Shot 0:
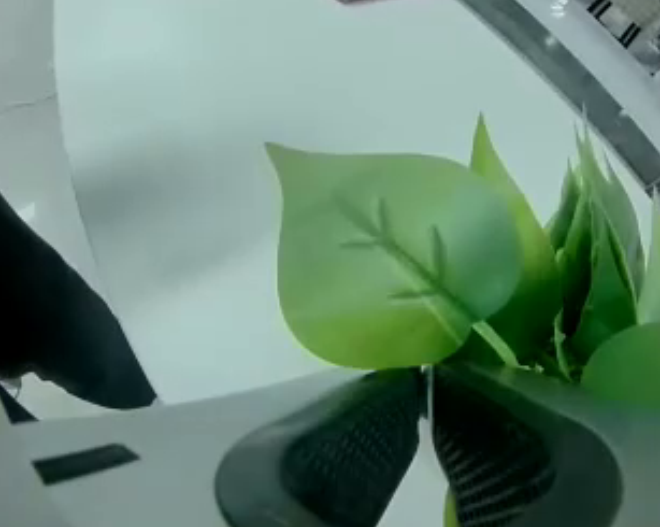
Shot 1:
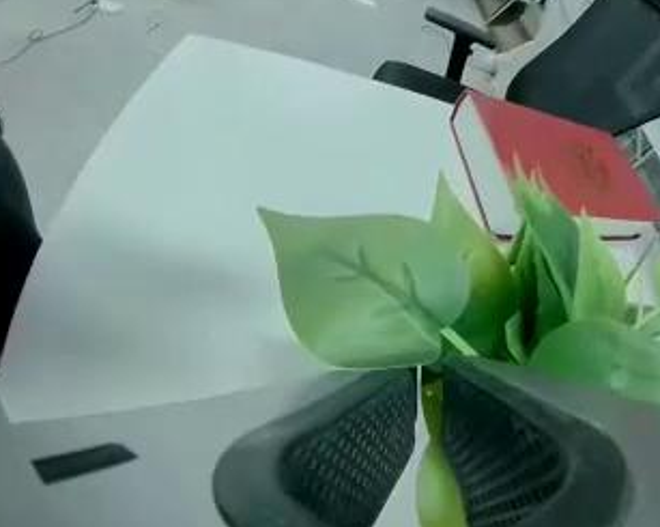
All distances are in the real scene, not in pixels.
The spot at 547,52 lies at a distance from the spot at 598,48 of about 8 inches.
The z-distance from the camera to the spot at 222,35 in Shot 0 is 12 inches.
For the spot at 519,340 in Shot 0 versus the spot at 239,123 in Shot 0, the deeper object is the spot at 239,123 in Shot 0.
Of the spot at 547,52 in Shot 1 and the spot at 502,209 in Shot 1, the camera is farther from the spot at 547,52 in Shot 1.
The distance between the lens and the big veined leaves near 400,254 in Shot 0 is 4 inches.
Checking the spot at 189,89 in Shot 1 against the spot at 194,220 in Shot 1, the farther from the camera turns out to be the spot at 189,89 in Shot 1.
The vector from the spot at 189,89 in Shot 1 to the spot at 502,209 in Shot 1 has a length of 13 inches.
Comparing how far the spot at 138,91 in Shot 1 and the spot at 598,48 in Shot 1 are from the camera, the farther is the spot at 598,48 in Shot 1.
